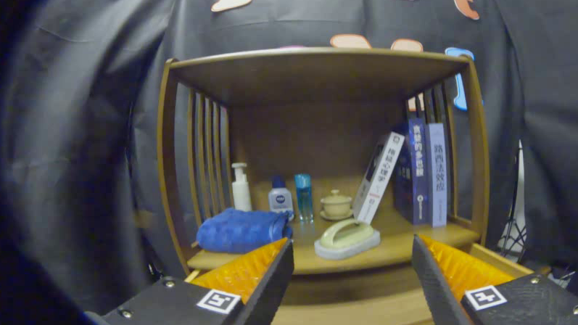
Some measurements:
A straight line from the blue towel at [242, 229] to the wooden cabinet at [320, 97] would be 0.420m long.
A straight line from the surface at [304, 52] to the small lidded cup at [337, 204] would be 0.396m long.
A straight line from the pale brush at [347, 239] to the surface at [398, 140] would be 0.275m long.
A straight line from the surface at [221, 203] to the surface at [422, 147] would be 0.497m long.
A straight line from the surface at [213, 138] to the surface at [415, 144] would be 0.474m long.
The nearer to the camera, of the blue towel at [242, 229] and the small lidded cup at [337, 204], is the blue towel.
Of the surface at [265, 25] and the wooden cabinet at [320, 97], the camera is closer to the wooden cabinet at [320, 97].
